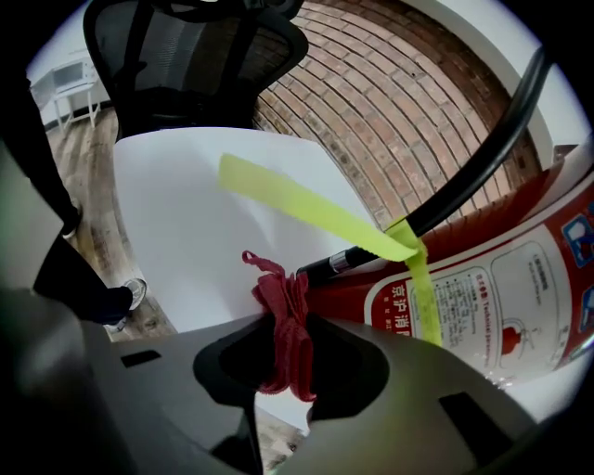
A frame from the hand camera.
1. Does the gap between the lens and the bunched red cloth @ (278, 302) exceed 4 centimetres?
Yes.
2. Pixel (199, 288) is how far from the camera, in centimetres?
Maybe 12.1 centimetres.
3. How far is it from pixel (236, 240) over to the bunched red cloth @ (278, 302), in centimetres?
10.1 centimetres or so.
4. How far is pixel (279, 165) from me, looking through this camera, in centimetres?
Maybe 27.3 centimetres.
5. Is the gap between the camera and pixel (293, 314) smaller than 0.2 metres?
Yes.
